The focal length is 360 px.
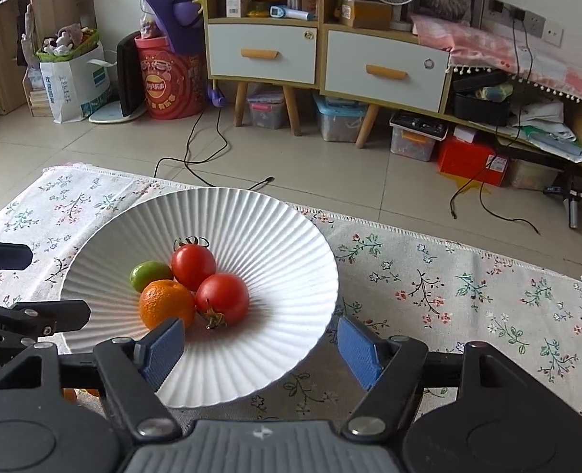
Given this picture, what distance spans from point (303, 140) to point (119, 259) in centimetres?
98.7

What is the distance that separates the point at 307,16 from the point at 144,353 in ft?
3.55

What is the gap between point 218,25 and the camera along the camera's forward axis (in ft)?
3.20

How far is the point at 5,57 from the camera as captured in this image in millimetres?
1356

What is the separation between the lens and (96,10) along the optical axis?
50.11 inches

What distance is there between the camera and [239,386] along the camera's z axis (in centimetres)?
19.1

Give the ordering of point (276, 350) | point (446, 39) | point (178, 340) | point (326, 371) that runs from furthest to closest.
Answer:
point (446, 39)
point (326, 371)
point (276, 350)
point (178, 340)

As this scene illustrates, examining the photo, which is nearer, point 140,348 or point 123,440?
point 123,440

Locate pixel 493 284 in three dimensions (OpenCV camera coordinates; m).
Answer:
(0.200, 0.046, 0.308)

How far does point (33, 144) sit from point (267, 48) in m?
1.08

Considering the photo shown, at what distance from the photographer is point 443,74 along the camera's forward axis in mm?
890

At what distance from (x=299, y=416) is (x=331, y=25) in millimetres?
1002

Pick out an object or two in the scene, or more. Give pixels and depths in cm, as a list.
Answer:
- white ribbed plate [288,240]: 29.4 cm

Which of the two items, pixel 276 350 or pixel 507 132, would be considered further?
pixel 507 132

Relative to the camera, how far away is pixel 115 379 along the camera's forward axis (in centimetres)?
6.8

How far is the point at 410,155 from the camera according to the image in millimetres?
1130

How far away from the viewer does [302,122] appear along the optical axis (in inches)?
48.18

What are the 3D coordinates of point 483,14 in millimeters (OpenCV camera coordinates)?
(680, -752, 916)
